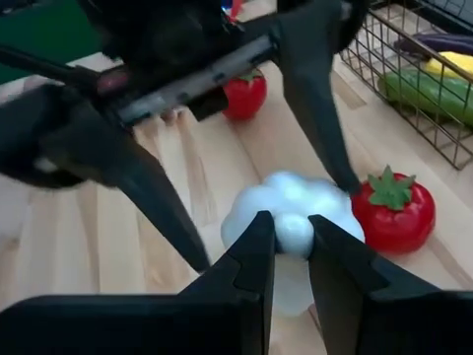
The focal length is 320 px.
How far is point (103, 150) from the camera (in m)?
0.126
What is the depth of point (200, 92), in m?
0.154
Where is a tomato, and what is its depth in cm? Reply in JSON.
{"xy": [393, 202], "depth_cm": 24.2}
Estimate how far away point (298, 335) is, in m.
0.253
